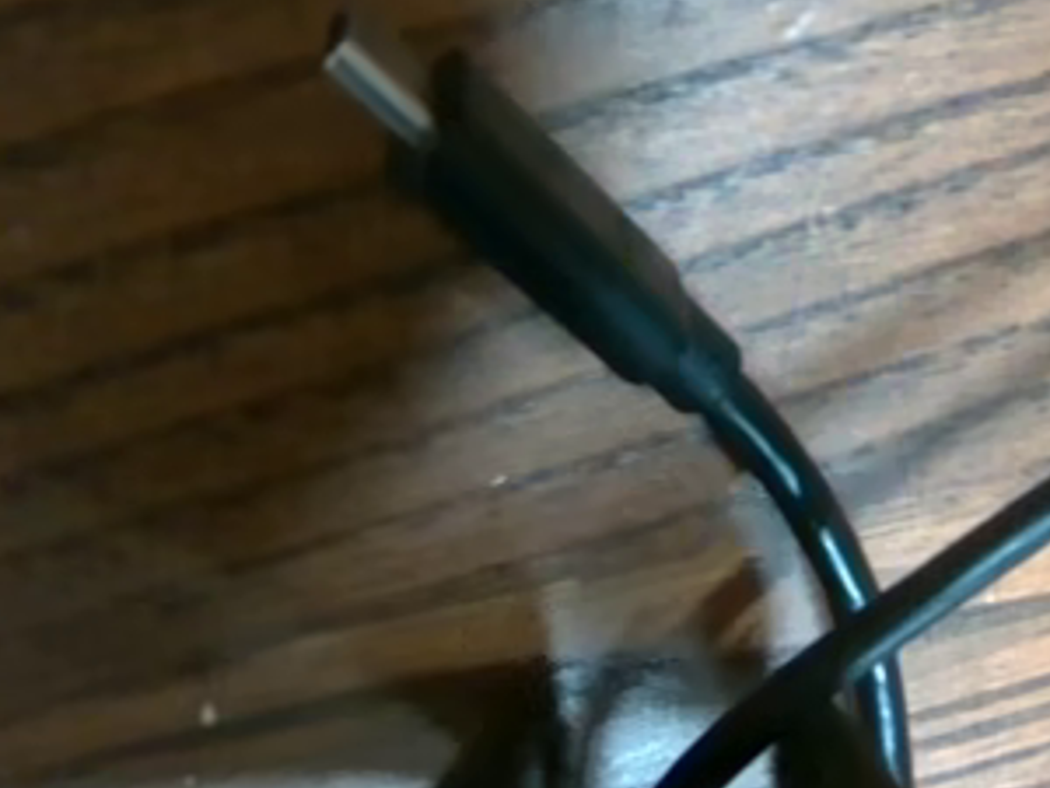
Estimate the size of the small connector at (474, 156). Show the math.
True span: about 3.7 cm
Edges: (339, 21), (715, 397)
Apparent span = sqrt((715 - 339)^2 + (397 - 21)^2) = 532 px
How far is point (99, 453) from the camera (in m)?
0.079
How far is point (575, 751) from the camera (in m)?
0.099
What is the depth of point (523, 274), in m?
0.076
